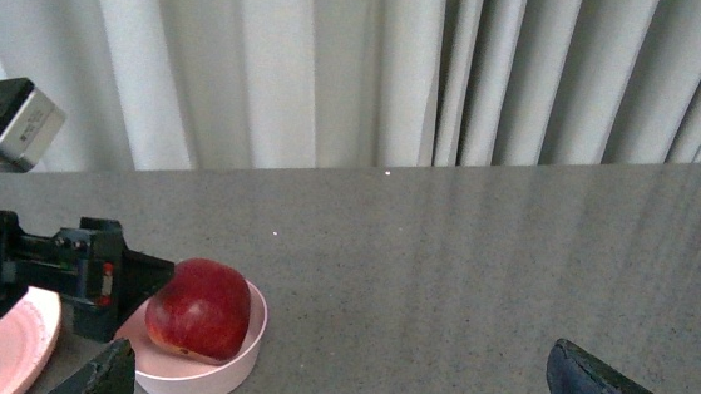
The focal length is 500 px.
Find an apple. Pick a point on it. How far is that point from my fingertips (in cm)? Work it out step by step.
Where the fingertips would meet: at (339, 353), depth ≈ 10.0 cm
Apple: at (197, 316), depth ≈ 36.1 cm
Forward = object depth - fingertip depth = 36.1 - 10.0 = 26.1 cm
Right of the fingertips ≈ -8.2 cm
Down from the fingertips ≈ 3.2 cm
Distance = √(forward² + right² + down²) = √(26.1² + (-8.2)² + 3.2²) = 27.5 cm
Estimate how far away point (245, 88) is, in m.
0.682
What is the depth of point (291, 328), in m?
0.445
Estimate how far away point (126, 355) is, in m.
0.096
